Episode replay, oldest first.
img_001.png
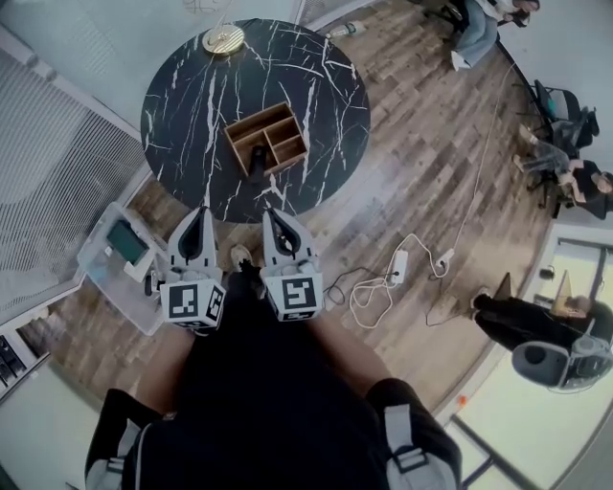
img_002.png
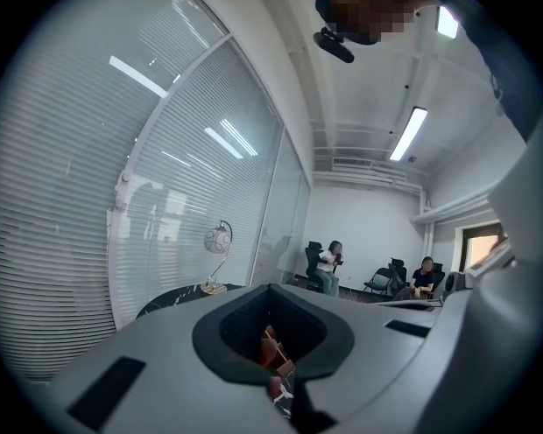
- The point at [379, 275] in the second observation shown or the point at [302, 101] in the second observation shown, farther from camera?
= point at [379, 275] in the second observation shown
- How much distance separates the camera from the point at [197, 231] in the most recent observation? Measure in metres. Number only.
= 0.67
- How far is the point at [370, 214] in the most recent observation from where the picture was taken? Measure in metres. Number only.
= 2.75
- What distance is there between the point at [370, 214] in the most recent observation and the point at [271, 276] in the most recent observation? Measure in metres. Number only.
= 2.76
